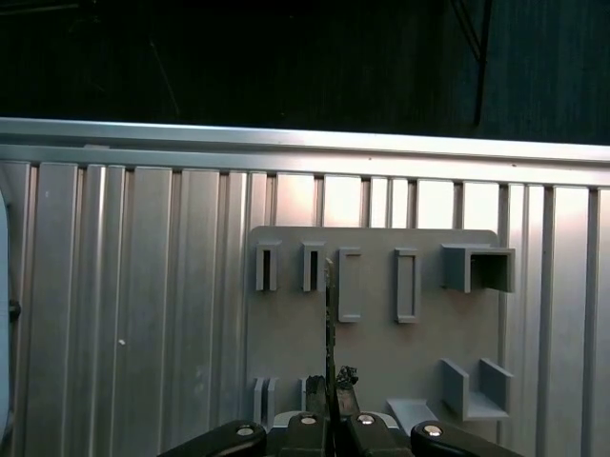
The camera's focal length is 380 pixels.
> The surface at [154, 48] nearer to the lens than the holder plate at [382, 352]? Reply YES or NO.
NO
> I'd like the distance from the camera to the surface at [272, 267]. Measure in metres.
0.289 metres
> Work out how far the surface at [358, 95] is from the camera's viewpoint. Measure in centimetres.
112.5 centimetres
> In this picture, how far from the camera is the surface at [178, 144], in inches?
12.4 inches
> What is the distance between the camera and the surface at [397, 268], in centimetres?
30.2 centimetres
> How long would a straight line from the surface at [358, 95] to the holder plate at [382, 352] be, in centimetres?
96.7 centimetres
